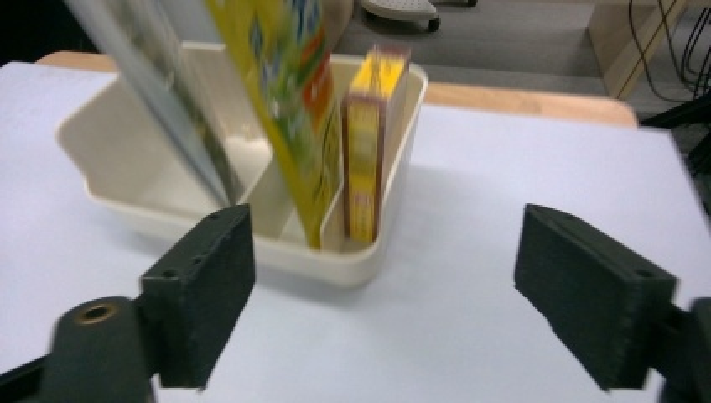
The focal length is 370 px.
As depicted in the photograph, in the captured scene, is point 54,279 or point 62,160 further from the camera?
point 62,160

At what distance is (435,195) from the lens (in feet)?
0.981

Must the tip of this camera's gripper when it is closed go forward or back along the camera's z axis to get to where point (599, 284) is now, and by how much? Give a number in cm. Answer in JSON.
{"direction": "back", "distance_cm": 4.3}

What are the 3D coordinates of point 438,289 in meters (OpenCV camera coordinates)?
(0.057, 0.060, 0.246)

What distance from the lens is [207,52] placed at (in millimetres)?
302

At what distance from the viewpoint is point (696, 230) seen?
26.1cm

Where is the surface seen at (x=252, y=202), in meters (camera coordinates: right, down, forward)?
(-0.066, 0.001, 0.236)

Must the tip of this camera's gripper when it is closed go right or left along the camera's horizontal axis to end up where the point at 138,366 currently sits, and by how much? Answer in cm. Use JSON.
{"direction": "left", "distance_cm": 3.9}

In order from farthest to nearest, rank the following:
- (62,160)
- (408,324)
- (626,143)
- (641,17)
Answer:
(641,17)
(62,160)
(626,143)
(408,324)

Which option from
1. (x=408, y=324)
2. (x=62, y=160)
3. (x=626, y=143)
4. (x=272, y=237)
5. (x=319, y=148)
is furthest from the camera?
(x=62, y=160)

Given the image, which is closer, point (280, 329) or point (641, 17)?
point (280, 329)

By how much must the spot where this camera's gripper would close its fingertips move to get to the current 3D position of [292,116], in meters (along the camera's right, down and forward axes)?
(-0.039, -0.047, 0.062)

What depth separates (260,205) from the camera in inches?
9.75

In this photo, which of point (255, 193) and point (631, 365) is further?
point (255, 193)

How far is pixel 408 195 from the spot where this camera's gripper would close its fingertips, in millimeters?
192

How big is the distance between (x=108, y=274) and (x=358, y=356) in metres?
0.198

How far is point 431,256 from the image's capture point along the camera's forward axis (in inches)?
10.34

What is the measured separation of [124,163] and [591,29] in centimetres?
190.0

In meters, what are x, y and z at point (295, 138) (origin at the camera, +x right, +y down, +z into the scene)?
(-0.029, -0.031, 0.179)

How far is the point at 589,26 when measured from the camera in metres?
1.593

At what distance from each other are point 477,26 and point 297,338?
1.825 meters

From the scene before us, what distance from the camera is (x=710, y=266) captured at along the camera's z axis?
0.244 m

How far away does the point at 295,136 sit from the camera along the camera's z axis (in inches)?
7.04

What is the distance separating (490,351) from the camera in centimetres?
21.8

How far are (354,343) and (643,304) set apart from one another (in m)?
0.186

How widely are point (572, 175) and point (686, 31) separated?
5.222ft

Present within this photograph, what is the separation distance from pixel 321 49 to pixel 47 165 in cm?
33.3
